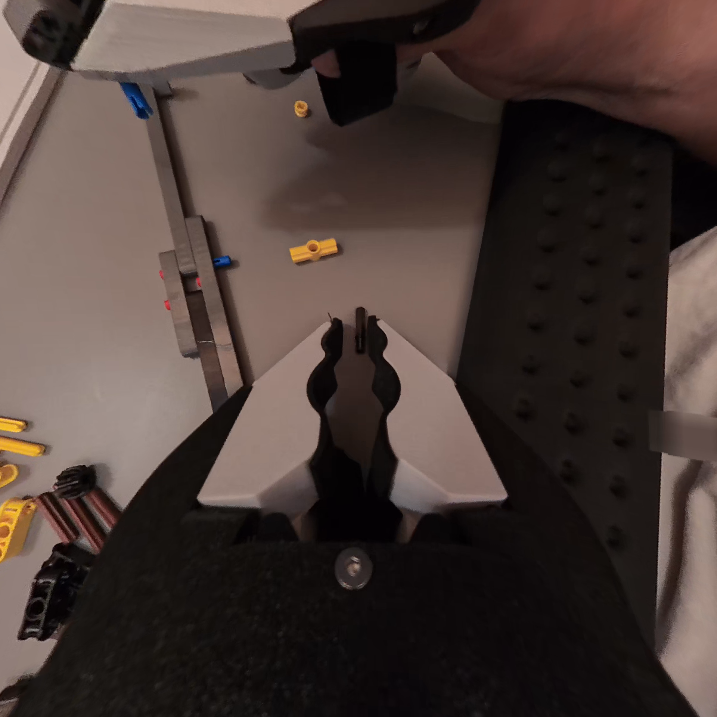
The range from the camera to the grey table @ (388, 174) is 17.6 cm.
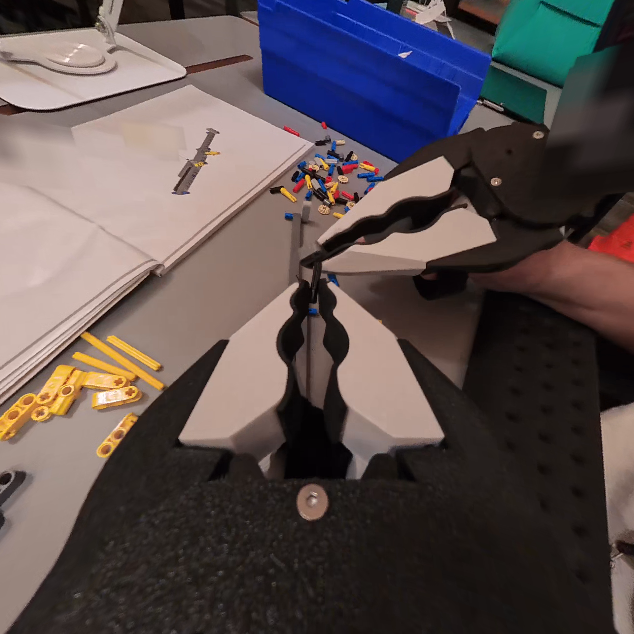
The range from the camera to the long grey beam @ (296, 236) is 25.1 cm.
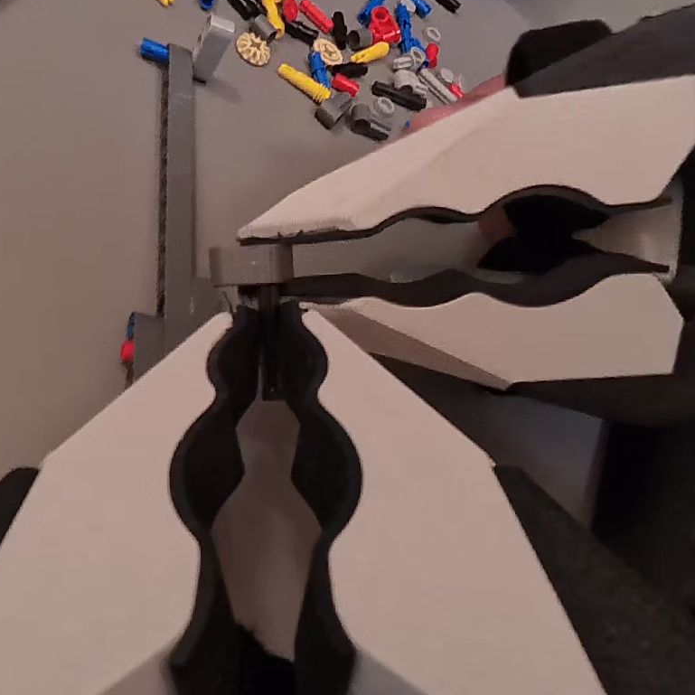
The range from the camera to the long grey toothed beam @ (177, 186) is 21.3 cm.
